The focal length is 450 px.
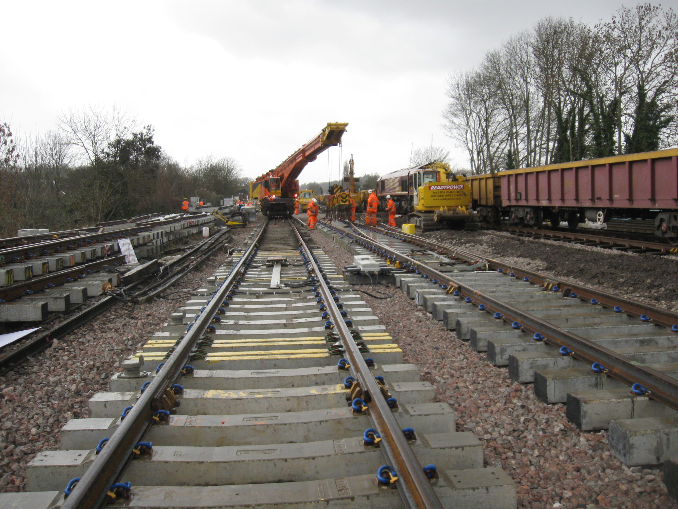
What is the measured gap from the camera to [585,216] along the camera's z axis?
1315 cm

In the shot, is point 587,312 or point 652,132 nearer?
point 587,312

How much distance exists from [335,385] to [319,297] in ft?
9.25

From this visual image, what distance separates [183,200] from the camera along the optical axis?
34.7 meters

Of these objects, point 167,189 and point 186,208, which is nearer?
point 186,208

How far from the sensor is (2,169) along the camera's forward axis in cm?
1648

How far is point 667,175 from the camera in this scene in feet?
31.7

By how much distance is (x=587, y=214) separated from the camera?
1288 cm

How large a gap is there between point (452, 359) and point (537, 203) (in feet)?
39.8

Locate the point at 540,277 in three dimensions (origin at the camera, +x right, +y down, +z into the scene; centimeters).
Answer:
(302, 34, 682)

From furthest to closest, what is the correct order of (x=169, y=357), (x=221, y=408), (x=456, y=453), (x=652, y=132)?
(x=652, y=132)
(x=169, y=357)
(x=221, y=408)
(x=456, y=453)

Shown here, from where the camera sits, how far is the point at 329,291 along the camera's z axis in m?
6.09

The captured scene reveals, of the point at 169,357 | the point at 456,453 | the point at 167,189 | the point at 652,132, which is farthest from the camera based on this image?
the point at 167,189

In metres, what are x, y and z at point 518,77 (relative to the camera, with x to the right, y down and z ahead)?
(15.07, -14.87, 38.19)

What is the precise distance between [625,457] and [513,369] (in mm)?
1228

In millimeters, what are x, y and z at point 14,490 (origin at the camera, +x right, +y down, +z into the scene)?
(-1869, 1360, 2623)

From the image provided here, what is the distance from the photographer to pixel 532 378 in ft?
12.2

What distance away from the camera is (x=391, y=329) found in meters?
5.32

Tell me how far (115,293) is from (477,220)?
1372 cm

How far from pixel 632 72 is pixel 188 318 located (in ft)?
96.6

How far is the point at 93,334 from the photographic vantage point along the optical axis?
551 centimetres

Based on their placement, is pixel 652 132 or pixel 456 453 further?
pixel 652 132

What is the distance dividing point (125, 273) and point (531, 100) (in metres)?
38.2
